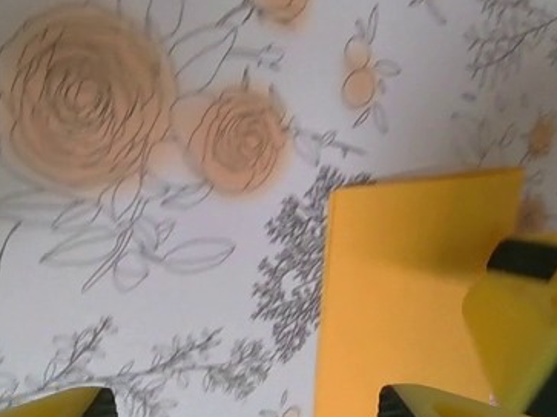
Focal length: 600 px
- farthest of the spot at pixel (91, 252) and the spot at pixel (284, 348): the spot at pixel (284, 348)
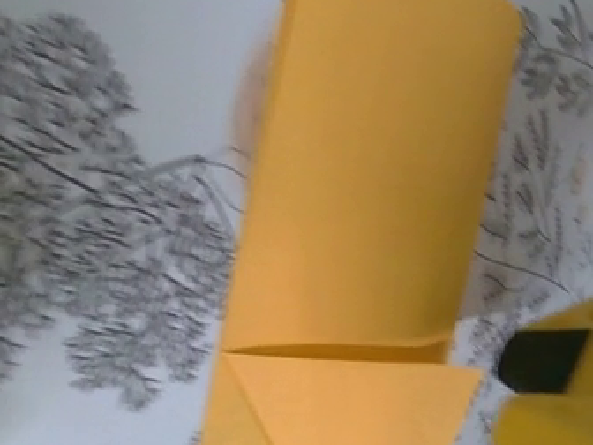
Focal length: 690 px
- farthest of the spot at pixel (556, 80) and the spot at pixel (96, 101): the spot at pixel (556, 80)
